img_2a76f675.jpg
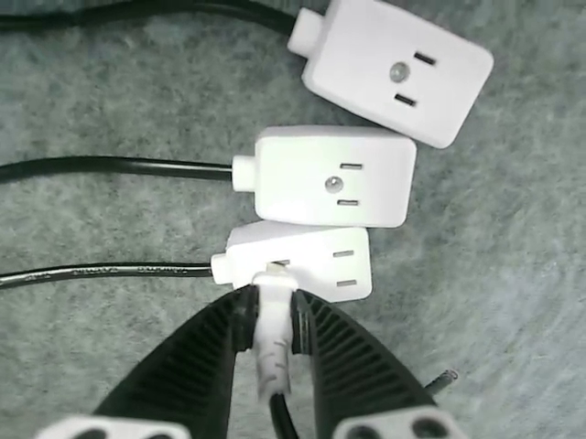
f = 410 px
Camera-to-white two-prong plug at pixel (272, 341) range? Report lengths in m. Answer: 0.117 metres
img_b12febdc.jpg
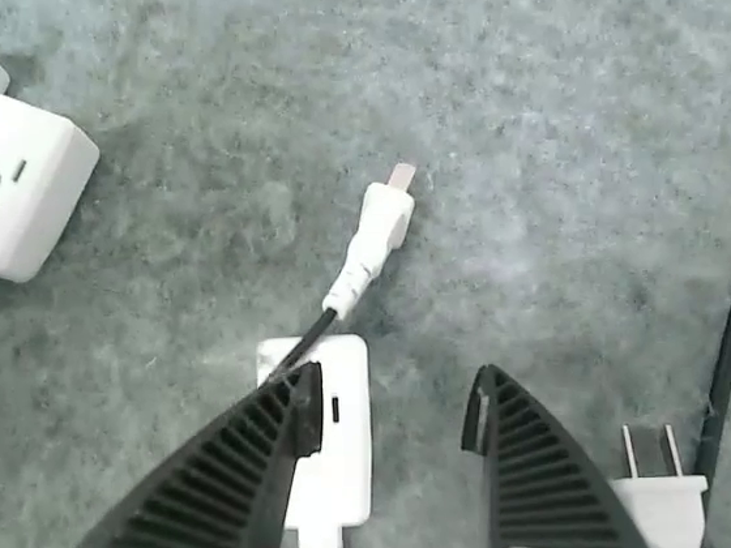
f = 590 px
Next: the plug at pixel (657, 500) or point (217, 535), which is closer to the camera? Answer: Point (217, 535)
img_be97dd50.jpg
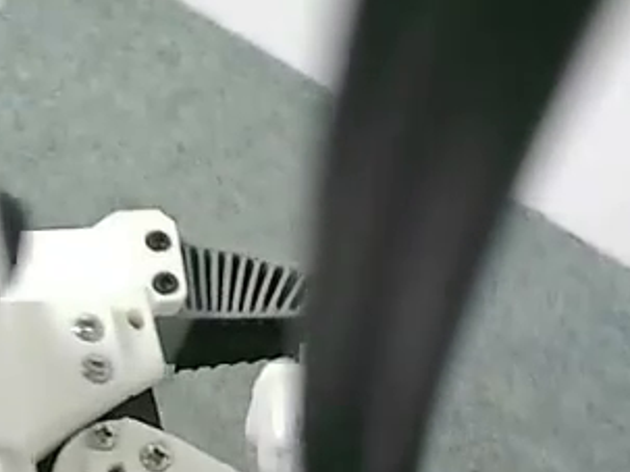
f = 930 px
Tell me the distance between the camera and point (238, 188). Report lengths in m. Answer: 0.556 metres
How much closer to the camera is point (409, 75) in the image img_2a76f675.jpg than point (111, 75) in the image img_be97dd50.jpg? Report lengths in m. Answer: 0.499 metres
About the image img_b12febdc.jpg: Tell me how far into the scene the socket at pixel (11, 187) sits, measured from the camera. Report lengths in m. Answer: 0.175 metres
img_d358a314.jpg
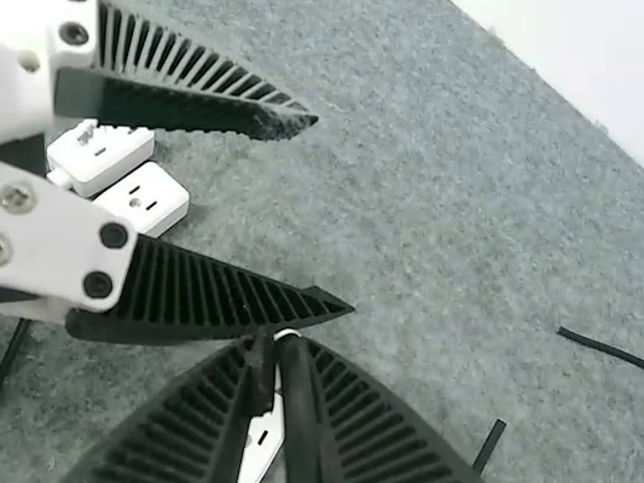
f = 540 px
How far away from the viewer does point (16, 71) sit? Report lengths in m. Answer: 0.101 metres
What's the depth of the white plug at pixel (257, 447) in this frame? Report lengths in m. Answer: 0.247 metres
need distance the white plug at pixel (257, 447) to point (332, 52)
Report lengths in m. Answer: 0.261 metres
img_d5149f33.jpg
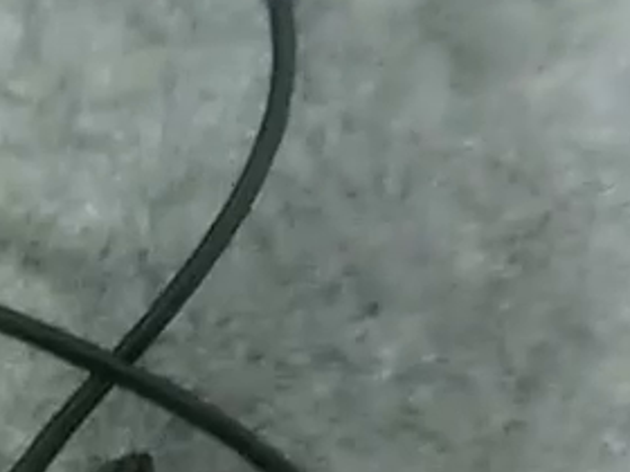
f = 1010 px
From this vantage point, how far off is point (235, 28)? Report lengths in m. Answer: 0.164 metres
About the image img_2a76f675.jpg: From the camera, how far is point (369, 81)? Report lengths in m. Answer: 0.122 metres
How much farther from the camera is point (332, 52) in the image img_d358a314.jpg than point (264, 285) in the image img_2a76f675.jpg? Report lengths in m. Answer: 0.250 metres
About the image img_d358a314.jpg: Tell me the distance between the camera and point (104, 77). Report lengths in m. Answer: 0.120 metres
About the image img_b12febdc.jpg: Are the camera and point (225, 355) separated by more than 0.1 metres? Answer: Yes
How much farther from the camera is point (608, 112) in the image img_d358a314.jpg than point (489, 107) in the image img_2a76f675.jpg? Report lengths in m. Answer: 0.302 metres
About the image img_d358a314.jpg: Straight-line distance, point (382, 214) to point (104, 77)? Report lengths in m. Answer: 0.227 metres
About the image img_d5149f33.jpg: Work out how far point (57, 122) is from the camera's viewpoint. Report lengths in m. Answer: 0.153 metres
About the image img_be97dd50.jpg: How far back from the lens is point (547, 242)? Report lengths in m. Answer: 0.549 metres
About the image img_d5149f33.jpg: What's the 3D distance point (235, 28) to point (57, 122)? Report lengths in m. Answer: 0.032 metres
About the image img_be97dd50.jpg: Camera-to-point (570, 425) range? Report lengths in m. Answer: 0.459 metres
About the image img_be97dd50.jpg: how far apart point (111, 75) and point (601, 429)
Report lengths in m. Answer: 0.373 metres
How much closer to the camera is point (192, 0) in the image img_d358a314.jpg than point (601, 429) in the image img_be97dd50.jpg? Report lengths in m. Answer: 0.100 metres
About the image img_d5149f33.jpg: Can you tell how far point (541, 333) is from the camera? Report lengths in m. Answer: 0.179 metres
